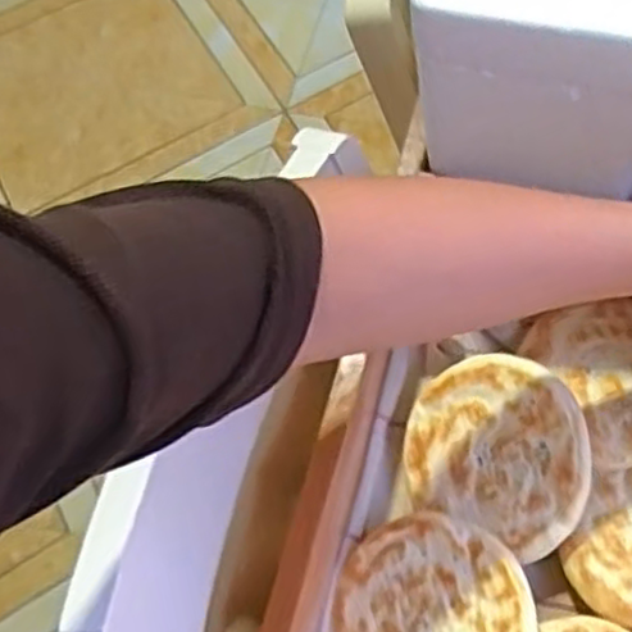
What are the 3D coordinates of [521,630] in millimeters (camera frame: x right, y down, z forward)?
(113, 166, 485)

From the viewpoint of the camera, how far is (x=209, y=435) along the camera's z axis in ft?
1.643

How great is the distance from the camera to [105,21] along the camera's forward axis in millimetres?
1767

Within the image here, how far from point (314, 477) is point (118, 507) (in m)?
0.111

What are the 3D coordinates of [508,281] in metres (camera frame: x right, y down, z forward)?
(0.091, -0.016, 0.400)

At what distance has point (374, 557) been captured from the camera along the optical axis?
536 mm

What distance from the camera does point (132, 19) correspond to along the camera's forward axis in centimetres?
177.2

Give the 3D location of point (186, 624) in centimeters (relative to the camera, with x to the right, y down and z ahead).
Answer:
(-6.0, 15.4, 50.1)

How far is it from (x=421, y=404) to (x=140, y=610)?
19.7 centimetres

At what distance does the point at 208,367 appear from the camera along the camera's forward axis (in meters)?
0.313

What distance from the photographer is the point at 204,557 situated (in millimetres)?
514

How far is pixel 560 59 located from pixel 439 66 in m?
0.070

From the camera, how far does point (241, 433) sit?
525 millimetres

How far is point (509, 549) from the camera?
50.7cm

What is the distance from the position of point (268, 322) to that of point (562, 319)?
302 millimetres

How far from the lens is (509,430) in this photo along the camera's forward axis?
0.530 metres
